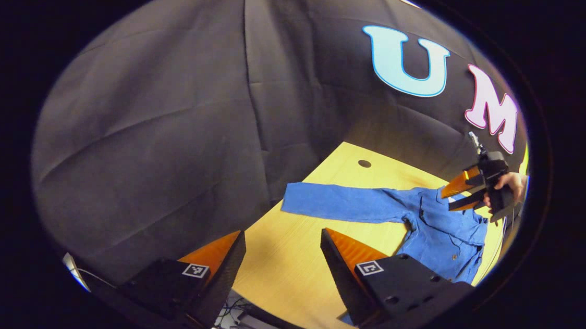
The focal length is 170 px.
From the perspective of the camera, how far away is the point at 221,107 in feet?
1.666

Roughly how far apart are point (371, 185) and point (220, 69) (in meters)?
0.701

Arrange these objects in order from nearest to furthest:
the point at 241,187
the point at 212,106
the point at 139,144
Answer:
1. the point at 139,144
2. the point at 212,106
3. the point at 241,187

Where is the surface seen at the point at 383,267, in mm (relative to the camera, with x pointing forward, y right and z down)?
(63, 51, 61)

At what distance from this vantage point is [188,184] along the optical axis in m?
0.500

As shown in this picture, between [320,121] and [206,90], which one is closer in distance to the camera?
[206,90]

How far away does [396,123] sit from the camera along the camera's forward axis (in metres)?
0.531

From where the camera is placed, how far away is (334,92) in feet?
1.965

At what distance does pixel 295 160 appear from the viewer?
2.719ft

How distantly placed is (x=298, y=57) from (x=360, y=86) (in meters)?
0.278

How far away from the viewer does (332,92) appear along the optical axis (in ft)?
1.975

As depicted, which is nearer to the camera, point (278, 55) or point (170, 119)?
point (170, 119)

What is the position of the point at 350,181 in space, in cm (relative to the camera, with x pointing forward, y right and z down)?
(56.1, 20.4, 6.8)

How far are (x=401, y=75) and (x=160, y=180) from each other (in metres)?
0.892

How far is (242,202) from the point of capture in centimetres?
72.2

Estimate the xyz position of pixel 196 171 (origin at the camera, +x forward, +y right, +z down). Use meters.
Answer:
(0.510, -0.335, 0.022)

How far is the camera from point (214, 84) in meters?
0.454

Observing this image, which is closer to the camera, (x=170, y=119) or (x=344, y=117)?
(x=170, y=119)

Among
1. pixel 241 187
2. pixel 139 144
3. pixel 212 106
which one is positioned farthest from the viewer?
pixel 241 187

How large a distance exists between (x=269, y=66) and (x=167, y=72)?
385mm

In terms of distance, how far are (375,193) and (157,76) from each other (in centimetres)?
79.6

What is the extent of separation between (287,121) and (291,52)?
352 mm

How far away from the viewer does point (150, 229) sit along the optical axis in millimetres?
392
